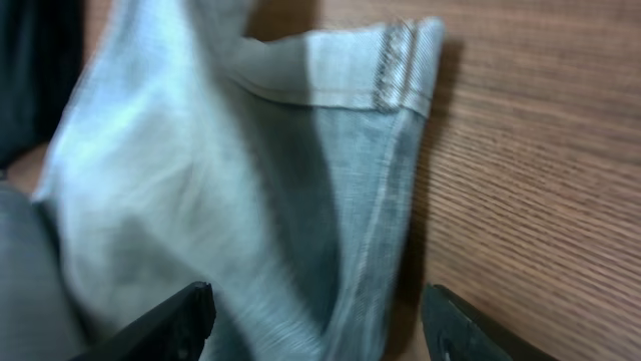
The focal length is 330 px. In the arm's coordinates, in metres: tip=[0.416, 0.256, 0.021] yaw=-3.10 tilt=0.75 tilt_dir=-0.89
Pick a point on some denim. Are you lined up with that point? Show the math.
Denim: pixel (227, 173)
Spot straight below the gripper: (352, 285)
Offset right in the image ≈ -0.051 m
Offset up in the image ≈ 0.043 m
Image right, in the arm's axes = (cos(yaw), sin(yaw)) = (cos(-3.10), sin(-3.10)) = (-0.999, -0.042)
Image up, in the arm's axes = (-sin(yaw), cos(yaw)) = (0.042, -0.999)
Move = offset right × image right + offset up × image up = -0.051 × (-0.999, -0.042) + 0.043 × (0.042, -0.999) = (0.053, -0.041) m
Target = tip + move = (0.416, 0.256) + (0.053, -0.041) = (0.469, 0.215) m
Length of the move = √(0.053² + (-0.041)²) = 0.067 m
Lined up (within 0.02 m)? 0.067 ≥ 0.02, so no
